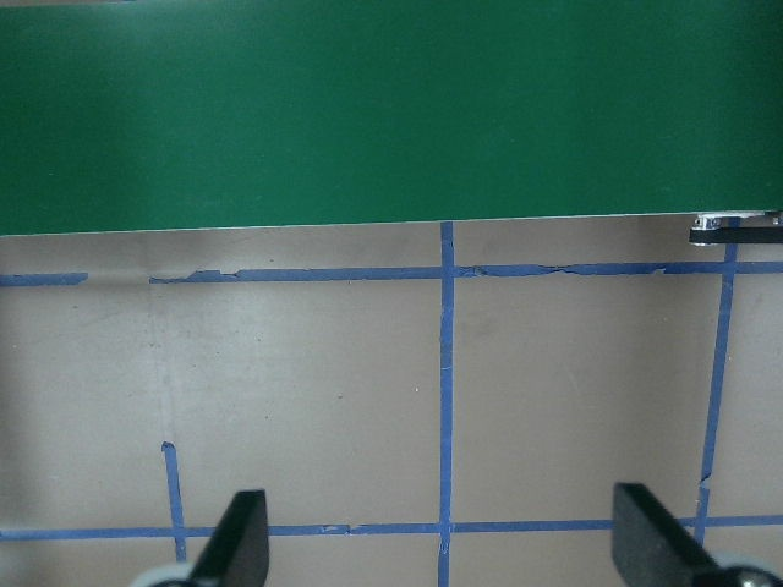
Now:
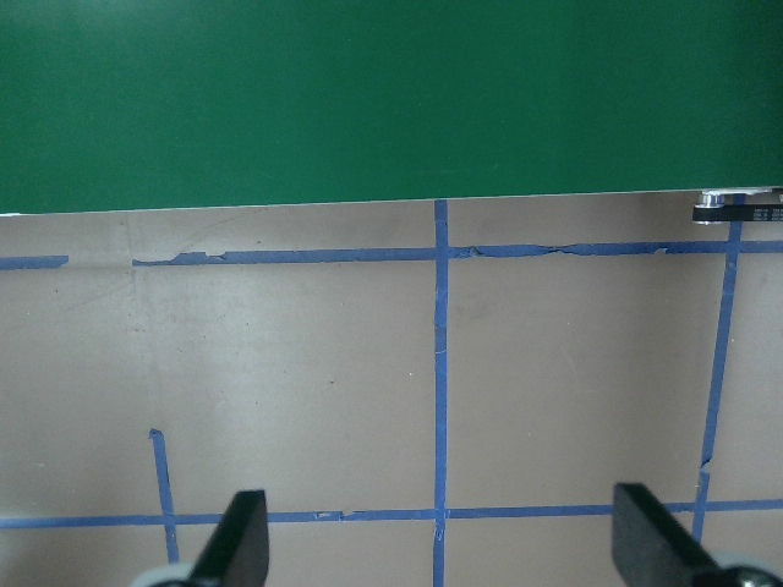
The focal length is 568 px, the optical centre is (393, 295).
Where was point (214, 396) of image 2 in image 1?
[226, 410]
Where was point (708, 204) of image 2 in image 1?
[704, 227]
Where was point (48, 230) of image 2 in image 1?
[68, 248]
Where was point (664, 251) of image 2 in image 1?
[663, 271]
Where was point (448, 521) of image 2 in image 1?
[453, 535]
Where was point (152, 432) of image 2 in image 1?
[164, 445]
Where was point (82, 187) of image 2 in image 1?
[106, 208]
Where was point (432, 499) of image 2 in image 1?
[437, 513]
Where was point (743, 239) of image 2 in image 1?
[738, 260]
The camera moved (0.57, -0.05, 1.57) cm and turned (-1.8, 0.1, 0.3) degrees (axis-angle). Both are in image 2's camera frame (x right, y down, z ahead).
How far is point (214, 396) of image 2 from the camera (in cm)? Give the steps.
In image 1: (226, 410)
Lens distortion: small
With the camera's turn undone = (226, 410) rotated by (1.8, -0.1, -0.3) degrees = (226, 392)
Shift in x = 226 - 214 = 12 px
Pixels from centre = 226 - 393 = -167 px
Depth = (focal length · move right - pixels from centre · move ahead) / shift = (568 · 0.57 - (-167) · 1.57) / 12 = (323.76 - (-262.19)) / 12 = 585.95 / 12 = 48.8 cm
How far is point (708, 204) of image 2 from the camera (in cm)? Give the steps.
In image 1: (704, 227)
Lens distortion: small
With the camera's turn undone = (704, 227) rotated by (1.8, -0.1, -0.3) degrees = (704, 207)
Shift in x = 704 - 708 = -4 px, too small to triangulate
Estimated depth ≈ 40.0 cm
